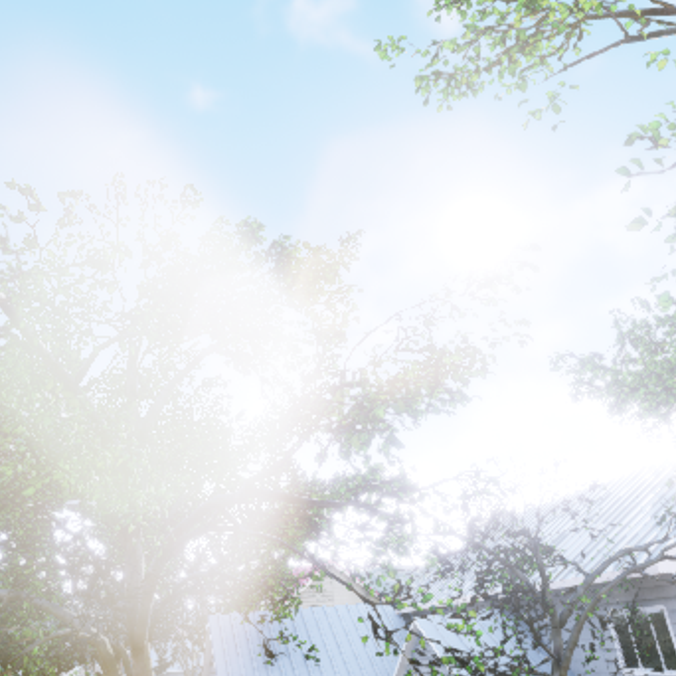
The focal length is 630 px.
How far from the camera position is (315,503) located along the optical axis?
9452 mm

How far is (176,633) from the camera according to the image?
193 feet

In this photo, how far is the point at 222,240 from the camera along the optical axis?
33.8ft

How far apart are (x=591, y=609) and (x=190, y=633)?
57.5 meters

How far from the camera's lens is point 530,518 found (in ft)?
86.0

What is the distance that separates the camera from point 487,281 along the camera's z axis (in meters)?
7.38

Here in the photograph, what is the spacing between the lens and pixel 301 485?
42.4ft

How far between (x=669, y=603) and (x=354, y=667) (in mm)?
12814

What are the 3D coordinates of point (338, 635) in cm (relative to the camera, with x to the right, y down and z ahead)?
(-11, 1145, 2532)

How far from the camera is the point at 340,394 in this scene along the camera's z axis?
7.89 metres

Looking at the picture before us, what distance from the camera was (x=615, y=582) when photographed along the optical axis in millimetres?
12676

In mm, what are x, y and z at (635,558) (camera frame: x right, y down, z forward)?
(6792, 5028, 15483)

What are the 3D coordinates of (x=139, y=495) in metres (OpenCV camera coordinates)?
(-3.16, 2.43, 9.88)

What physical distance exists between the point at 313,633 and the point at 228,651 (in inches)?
135

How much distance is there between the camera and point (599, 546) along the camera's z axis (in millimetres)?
17907
